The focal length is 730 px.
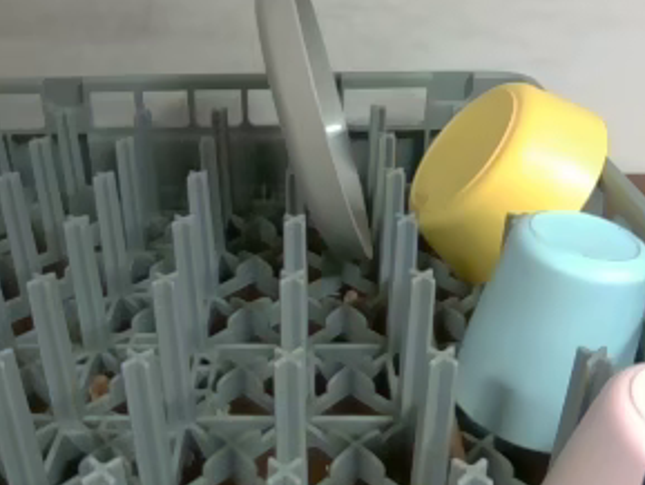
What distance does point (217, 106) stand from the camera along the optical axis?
55.3cm

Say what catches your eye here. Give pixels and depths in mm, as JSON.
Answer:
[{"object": "yellow bowl", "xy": [512, 177], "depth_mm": 371}, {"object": "plate", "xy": [311, 99], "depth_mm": 342}]

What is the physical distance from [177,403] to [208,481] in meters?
0.039

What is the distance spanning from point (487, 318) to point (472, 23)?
340 mm

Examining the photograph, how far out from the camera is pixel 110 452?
31.9cm

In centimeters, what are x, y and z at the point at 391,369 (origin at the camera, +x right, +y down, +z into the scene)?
(3.5, 6.5, 37.0)

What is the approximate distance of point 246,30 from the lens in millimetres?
586

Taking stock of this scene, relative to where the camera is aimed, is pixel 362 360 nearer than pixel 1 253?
Yes

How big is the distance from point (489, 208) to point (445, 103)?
184 millimetres

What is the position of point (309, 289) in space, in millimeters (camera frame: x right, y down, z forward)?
(-9, 28, 437)

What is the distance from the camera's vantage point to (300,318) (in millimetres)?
370

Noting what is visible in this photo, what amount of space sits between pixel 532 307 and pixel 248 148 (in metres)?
0.312

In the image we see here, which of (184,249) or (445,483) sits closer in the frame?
(445,483)

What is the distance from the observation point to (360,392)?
1.173ft

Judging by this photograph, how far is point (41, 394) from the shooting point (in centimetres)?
34.9

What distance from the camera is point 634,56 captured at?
58.9 cm

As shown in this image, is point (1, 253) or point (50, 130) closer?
point (1, 253)

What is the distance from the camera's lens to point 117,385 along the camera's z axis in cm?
35.2
